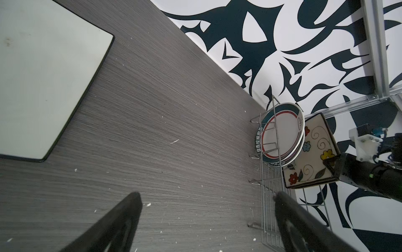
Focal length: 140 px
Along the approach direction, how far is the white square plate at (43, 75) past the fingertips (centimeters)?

About 13.0 centimeters

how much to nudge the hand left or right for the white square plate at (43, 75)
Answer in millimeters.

Left: 211 millimeters

